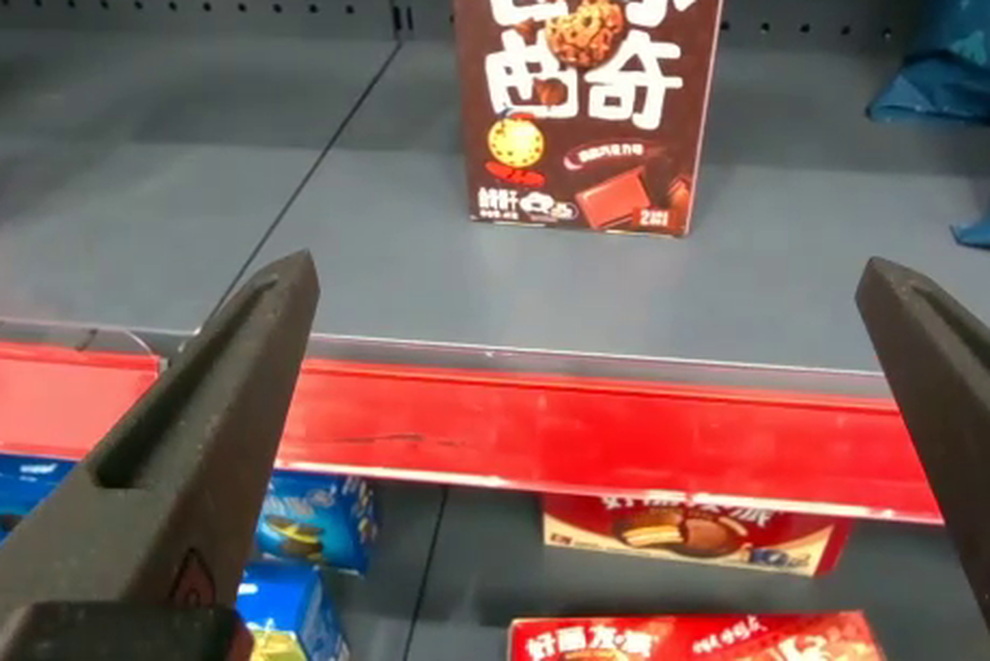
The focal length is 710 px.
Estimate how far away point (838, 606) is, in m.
0.616
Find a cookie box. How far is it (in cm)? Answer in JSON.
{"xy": [745, 537], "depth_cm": 62.7}
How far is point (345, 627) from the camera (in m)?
0.595
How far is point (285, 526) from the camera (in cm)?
58.2
